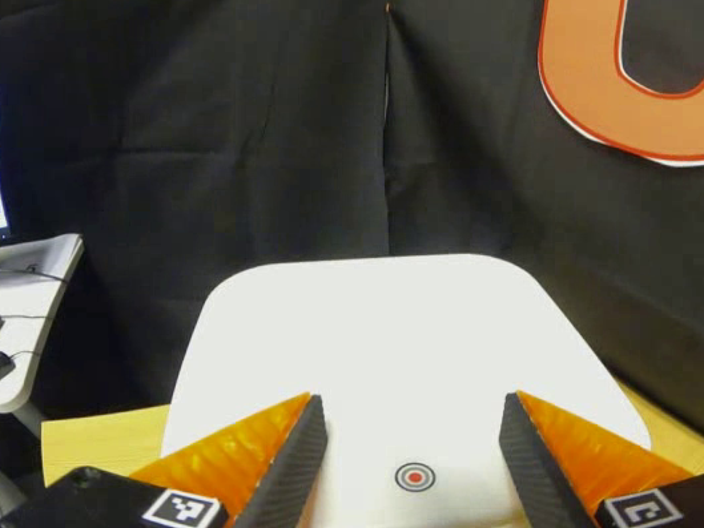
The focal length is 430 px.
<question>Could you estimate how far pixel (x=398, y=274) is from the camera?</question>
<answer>254 mm</answer>
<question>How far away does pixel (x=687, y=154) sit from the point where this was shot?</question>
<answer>274 mm</answer>
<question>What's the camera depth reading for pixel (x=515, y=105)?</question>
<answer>439 mm</answer>
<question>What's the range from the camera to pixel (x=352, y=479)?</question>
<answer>140 mm</answer>
